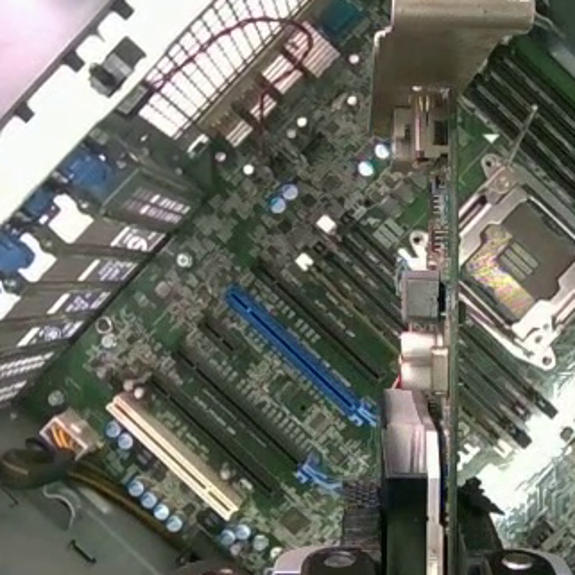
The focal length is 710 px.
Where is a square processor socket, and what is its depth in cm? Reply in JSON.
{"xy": [536, 264], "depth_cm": 37.2}
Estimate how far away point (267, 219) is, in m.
0.372
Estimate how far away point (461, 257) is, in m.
0.372
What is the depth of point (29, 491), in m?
0.322
